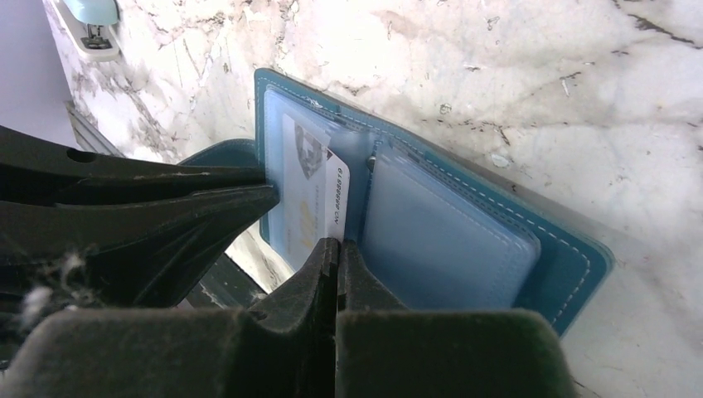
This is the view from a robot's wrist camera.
Input: Say how far the tool tip is from the card holder at column 423, row 206. [mm] Digits only.
Output: 48
